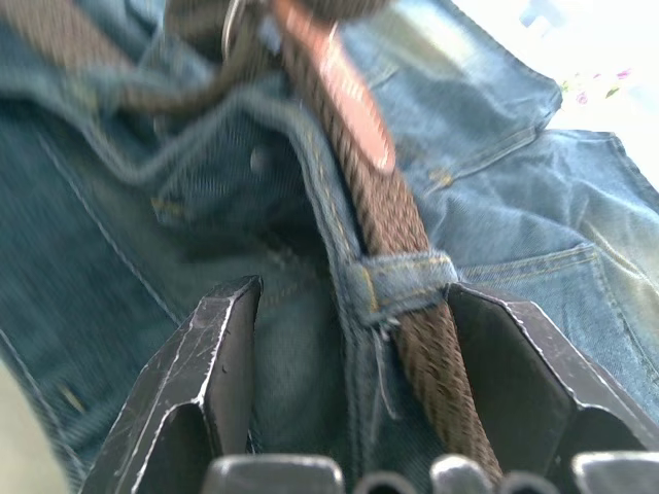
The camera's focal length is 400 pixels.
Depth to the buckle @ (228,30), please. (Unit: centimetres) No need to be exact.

About 10 cm

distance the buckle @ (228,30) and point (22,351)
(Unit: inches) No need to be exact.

About 4 in

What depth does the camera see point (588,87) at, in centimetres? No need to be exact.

About 41 cm

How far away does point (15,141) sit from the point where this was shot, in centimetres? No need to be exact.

About 12 cm

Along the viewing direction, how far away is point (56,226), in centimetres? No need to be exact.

About 12 cm

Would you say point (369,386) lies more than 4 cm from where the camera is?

Yep

